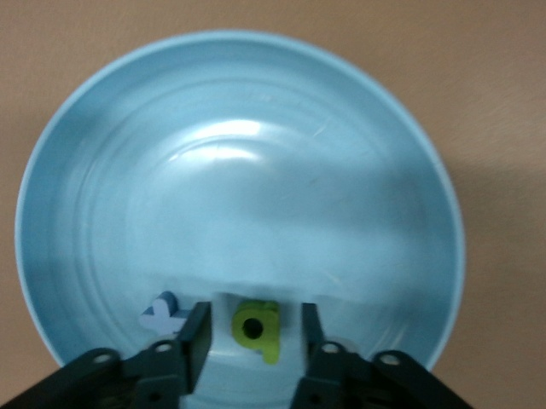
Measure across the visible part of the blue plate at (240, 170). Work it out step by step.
Actual size: about 19.1 cm
Opposite edges: (16, 219), (460, 219)
Apparent size = 460 - 16 = 444 px
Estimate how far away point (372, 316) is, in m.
0.164
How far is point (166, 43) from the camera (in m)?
0.126
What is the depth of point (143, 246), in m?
0.170
